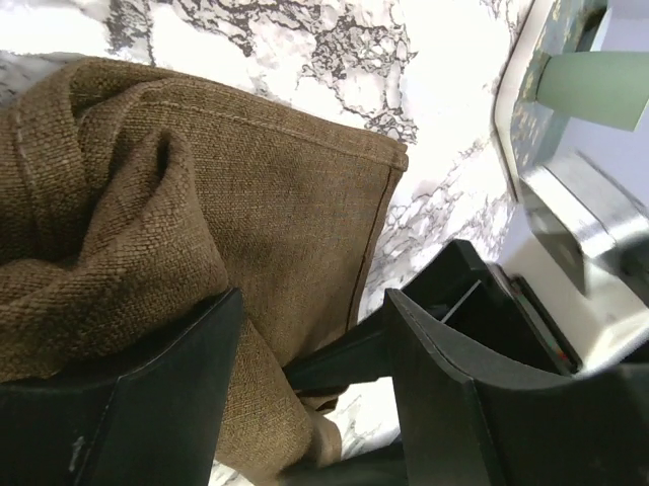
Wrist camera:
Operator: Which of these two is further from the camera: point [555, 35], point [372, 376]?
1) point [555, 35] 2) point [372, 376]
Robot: 1)
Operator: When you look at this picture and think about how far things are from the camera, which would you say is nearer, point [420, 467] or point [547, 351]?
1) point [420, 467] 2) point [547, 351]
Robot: 1)
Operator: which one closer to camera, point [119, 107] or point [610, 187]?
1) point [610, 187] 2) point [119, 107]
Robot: 2)
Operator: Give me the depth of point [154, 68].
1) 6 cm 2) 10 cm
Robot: 2)
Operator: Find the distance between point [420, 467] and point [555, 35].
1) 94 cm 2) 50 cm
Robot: 2)
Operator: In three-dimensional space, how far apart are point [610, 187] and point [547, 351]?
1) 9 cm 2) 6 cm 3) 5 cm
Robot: 2)
